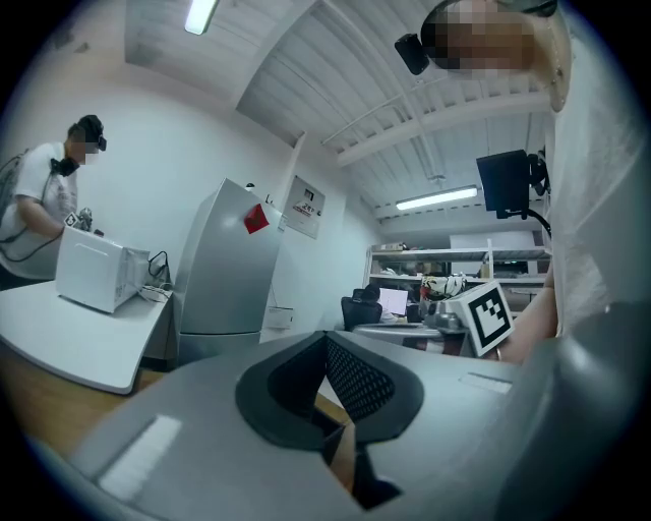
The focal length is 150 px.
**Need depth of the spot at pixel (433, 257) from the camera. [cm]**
242.5 centimetres, roughly.

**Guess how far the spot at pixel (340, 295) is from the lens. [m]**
Approximately 2.346 metres.

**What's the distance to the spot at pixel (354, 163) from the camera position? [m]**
Close to 2.161 metres.

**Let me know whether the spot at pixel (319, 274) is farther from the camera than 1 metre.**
yes

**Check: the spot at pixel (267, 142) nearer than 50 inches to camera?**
no

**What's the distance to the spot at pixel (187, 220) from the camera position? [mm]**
Around 1042 millimetres.

